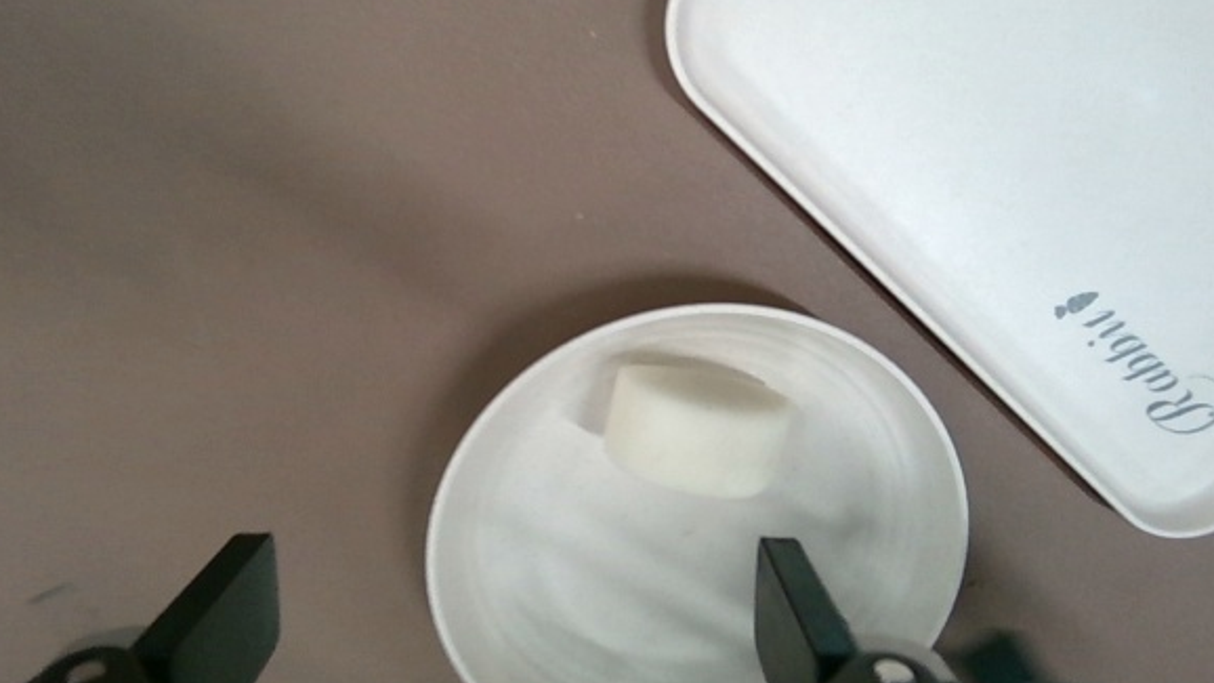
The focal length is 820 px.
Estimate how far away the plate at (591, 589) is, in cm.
29.1
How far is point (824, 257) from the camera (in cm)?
29.2
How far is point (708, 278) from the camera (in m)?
0.292
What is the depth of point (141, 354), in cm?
28.8
